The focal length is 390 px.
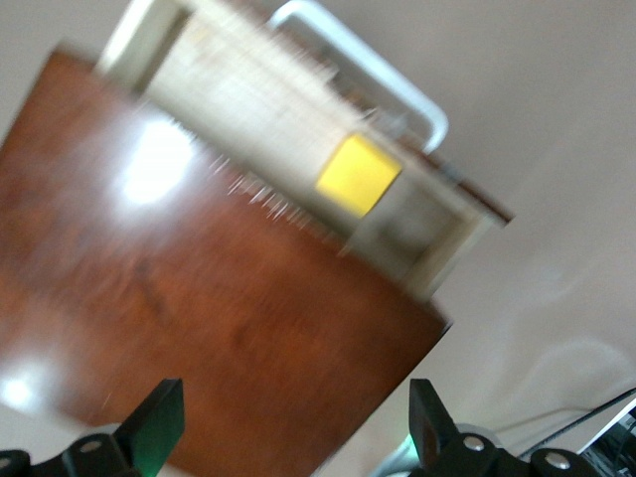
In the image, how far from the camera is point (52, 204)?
273mm

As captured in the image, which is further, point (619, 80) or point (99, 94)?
point (619, 80)

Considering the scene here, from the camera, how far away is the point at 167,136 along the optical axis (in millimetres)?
263

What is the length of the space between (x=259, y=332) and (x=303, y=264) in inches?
2.66

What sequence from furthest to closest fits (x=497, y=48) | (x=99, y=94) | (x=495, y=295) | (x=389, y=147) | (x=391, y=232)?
(x=495, y=295) > (x=497, y=48) > (x=391, y=232) > (x=389, y=147) > (x=99, y=94)

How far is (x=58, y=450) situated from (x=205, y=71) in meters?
0.609

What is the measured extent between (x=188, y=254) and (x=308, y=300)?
0.099m

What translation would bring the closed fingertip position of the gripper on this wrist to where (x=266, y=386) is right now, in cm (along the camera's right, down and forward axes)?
(-3.6, 5.9, 16.1)

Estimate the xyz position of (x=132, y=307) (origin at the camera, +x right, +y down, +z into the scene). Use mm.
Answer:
(-147, 50, 299)

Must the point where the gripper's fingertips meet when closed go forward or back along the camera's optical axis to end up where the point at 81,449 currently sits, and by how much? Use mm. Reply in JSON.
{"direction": "back", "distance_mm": 61}

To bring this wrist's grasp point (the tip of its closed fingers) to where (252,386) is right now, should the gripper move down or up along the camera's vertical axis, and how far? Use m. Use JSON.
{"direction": "down", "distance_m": 0.059}

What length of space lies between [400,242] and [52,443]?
1.977 ft

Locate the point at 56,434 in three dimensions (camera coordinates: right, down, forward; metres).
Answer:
(-0.397, 0.287, 0.572)

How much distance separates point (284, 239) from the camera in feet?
0.953

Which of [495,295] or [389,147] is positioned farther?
[495,295]

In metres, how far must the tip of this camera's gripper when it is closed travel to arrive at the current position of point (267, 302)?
0.144

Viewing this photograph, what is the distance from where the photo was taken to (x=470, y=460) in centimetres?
9.6

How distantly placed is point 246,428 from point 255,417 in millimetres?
14

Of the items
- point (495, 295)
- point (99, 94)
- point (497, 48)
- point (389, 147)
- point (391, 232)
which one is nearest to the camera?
point (99, 94)

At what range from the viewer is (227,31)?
0.300m

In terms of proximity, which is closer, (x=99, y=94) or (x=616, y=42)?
(x=99, y=94)

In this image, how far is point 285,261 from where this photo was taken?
0.970 ft

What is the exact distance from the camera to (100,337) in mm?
304

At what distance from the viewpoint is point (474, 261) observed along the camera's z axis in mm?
527

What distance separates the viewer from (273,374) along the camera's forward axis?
322 millimetres

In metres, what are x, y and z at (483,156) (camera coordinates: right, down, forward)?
(0.205, -0.109, 0.485)

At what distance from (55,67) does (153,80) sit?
0.251ft
